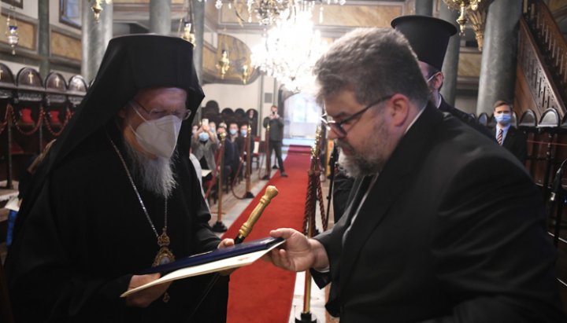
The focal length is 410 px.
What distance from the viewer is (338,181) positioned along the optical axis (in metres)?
3.18

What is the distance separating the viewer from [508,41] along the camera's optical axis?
7.44 meters

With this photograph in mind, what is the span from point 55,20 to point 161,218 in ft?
45.7

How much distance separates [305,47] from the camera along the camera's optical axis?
32.1 feet

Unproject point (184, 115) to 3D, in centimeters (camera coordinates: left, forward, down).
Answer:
(50, 209, -23)

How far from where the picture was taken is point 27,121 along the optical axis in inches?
319

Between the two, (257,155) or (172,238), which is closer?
(172,238)

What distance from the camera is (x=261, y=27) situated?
1995 centimetres

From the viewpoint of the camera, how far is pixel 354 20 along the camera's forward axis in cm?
1934

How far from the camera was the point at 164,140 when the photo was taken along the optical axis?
6.29 ft

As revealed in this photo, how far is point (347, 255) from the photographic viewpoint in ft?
4.27

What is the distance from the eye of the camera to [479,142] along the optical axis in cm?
114

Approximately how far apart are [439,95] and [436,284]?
1853 mm

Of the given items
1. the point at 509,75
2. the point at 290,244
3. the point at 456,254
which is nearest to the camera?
the point at 456,254

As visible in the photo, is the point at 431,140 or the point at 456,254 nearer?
the point at 456,254

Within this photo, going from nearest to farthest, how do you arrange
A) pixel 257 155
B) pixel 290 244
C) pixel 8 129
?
pixel 290 244
pixel 8 129
pixel 257 155

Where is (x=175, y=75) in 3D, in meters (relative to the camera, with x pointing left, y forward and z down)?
(0.50, 1.90, -0.40)

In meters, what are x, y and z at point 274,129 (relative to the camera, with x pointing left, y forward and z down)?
(0.28, 12.88, -1.01)

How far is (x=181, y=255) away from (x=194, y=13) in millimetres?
13632

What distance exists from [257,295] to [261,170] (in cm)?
1023

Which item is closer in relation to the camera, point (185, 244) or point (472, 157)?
point (472, 157)

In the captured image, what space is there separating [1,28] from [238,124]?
8840 mm

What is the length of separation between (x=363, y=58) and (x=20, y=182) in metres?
4.32
